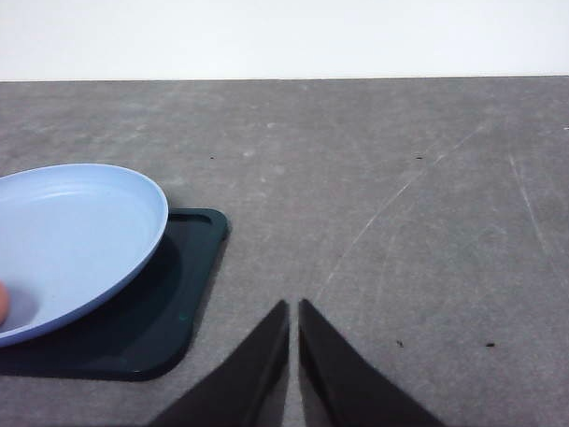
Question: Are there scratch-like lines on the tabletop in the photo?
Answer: Yes, there are.

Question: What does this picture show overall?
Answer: A grey tabletop with a pale blue plate on a black tray at the left, a partly visible reddish-orange item on the plate, and dark gripper fingers at the bottom.

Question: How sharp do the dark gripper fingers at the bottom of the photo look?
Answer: They look blurry and out of focus.

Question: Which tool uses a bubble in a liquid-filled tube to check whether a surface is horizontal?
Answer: A spirit level

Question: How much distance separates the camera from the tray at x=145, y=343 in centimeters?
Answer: Seen from the camera, the tray at x=145, y=343 lies at a depth of 25.4 cm.

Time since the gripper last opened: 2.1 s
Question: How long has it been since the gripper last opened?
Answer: 2.1 seconds

